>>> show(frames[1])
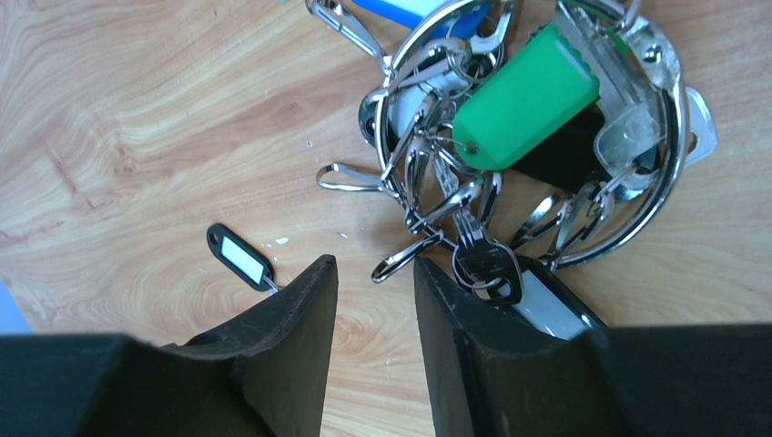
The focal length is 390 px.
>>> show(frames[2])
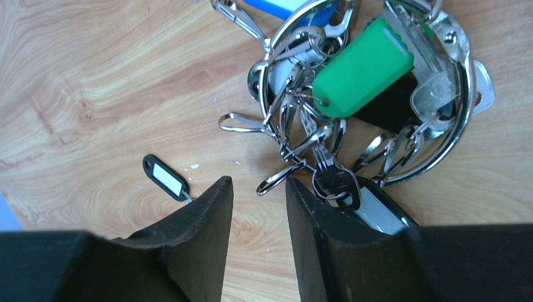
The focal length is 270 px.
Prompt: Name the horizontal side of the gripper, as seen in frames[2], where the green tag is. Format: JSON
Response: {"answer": "right"}

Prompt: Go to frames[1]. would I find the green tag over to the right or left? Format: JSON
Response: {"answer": "right"}

